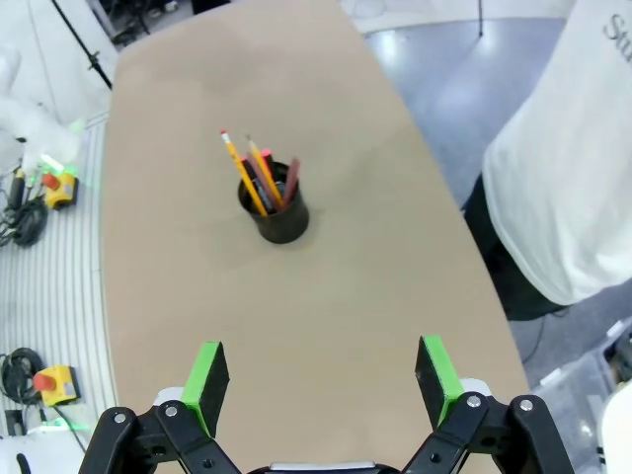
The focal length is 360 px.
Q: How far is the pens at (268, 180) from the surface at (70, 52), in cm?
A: approx 130.7 cm
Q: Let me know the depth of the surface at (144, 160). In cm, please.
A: I'd say 63.2 cm.
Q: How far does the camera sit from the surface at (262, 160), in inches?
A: The depth is 18.1 in.
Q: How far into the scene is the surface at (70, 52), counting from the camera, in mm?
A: That's 1063 mm.
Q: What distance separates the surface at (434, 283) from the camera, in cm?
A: Estimated at 48.7 cm.
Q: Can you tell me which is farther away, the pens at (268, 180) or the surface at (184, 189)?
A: The surface at (184, 189) is more distant.
